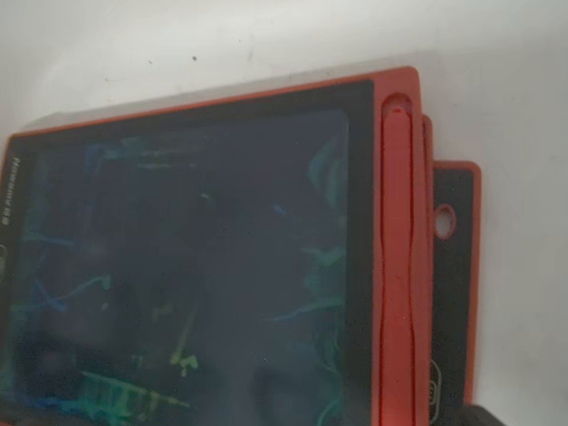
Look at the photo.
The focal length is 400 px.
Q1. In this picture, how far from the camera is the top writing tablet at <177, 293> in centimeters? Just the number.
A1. 15.3

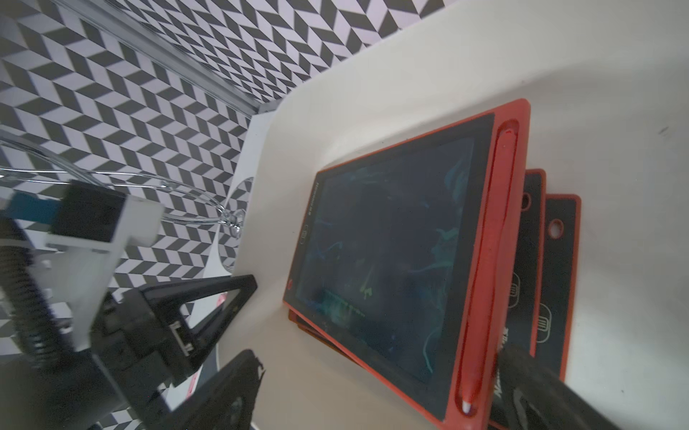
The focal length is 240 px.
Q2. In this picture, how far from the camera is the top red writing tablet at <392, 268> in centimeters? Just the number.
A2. 15.3

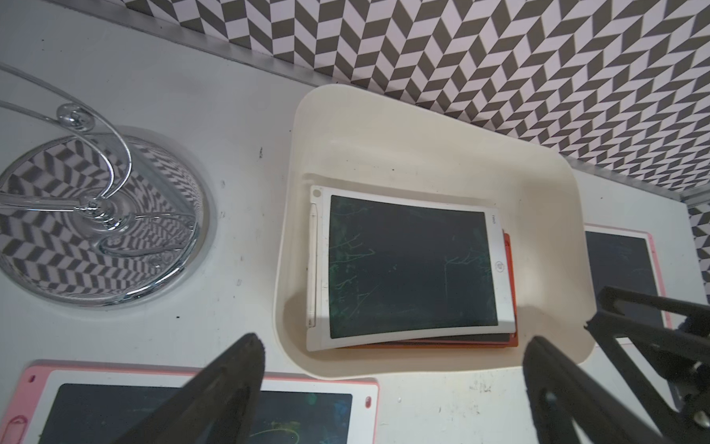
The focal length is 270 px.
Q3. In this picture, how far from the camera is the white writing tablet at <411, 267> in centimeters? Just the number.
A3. 32.0

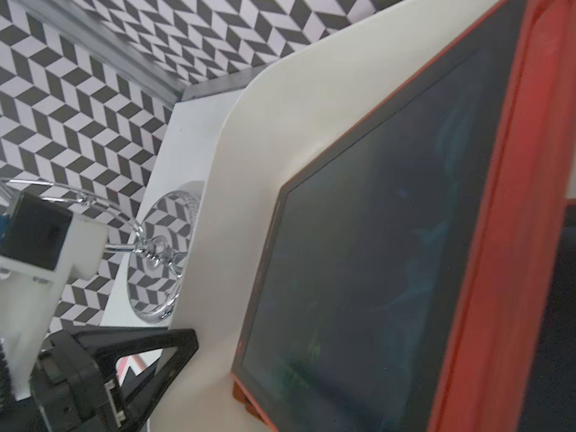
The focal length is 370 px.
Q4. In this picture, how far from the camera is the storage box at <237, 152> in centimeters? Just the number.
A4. 27.2

